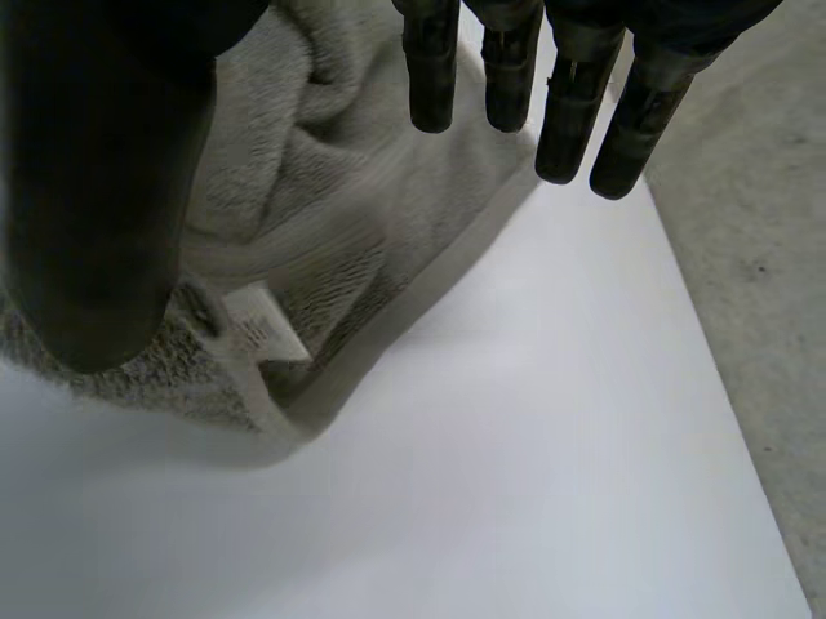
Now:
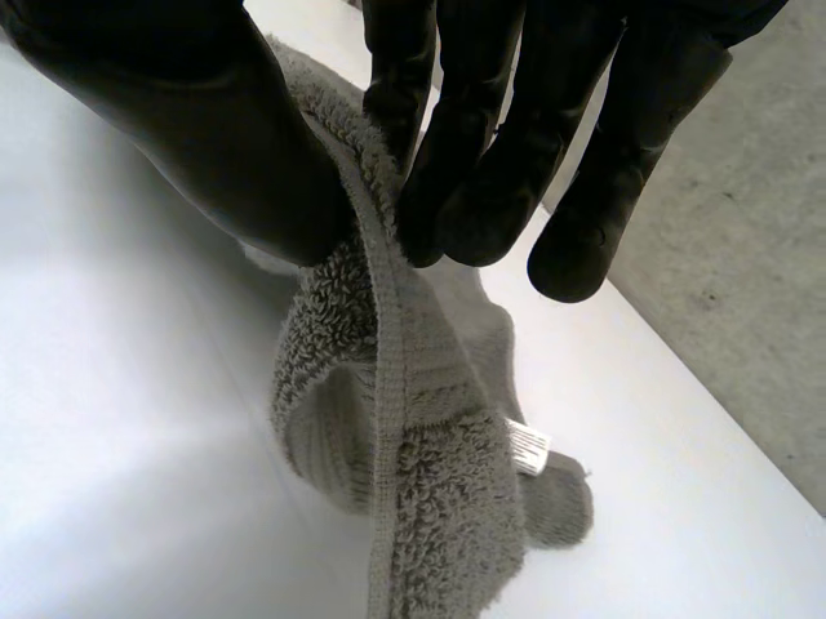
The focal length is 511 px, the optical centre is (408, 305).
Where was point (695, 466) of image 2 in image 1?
[671, 419]
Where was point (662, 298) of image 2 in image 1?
[708, 254]
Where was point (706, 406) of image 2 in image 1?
[706, 374]
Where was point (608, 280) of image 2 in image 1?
[660, 219]
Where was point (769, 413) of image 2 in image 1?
[766, 401]
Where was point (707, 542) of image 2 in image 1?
[654, 487]
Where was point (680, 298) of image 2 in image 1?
[728, 260]
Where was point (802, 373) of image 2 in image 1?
[820, 372]
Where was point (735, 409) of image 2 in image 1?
[733, 387]
